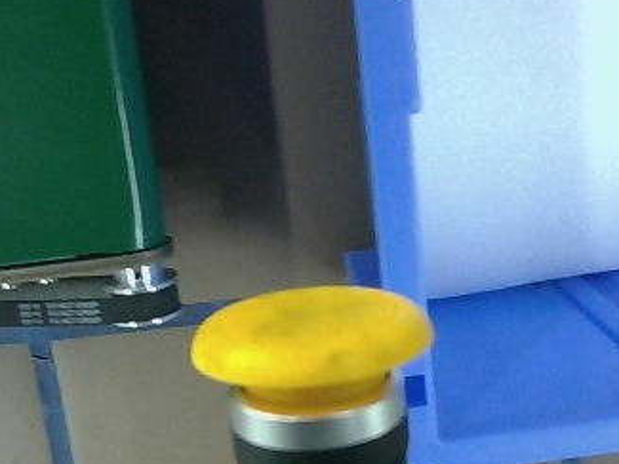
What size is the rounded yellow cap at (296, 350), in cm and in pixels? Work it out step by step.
True span ≈ 3.9 cm
Edges: (193, 350), (423, 350)
Span in pixels = 423 - 193 = 230 px
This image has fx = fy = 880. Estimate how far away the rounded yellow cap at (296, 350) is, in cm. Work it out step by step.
Depth = focal length * true span / span in pixels = 880 * 3.9 / 230 = 14.9 cm
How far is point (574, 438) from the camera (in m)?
0.284
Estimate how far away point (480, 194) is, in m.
0.363
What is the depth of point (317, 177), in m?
0.369
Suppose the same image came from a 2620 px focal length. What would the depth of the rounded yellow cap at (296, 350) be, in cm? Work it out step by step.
Depth = focal length * true span / span in pixels = 2620 * 3.9 / 230 = 44.4 cm
